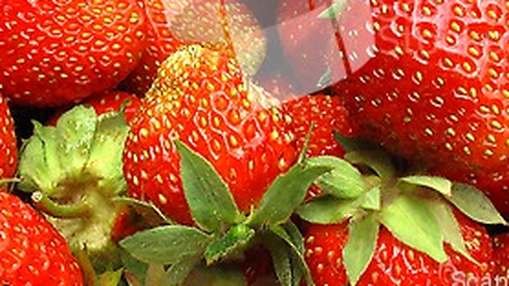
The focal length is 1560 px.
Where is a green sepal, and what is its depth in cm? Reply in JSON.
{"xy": [359, 246], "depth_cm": 22.7}
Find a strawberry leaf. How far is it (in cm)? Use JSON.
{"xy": [205, 191], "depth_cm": 21.8}
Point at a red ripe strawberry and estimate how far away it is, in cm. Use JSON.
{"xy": [462, 35], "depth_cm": 22.5}
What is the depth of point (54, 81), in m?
0.257
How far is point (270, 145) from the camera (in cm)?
23.0
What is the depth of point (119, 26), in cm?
25.5
